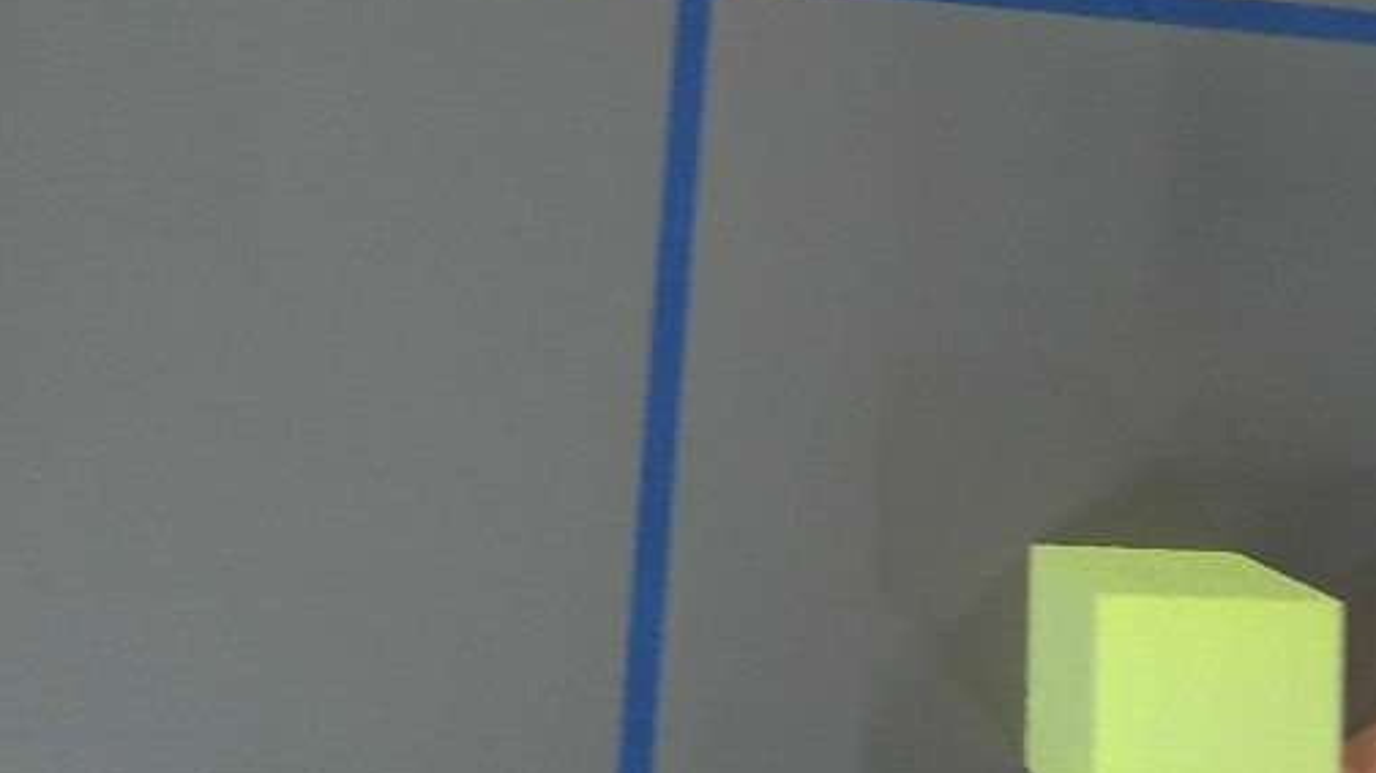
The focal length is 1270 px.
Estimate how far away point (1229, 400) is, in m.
0.361
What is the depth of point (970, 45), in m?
0.364
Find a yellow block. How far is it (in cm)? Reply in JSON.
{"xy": [1183, 703], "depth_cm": 29.5}
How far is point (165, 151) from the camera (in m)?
0.363
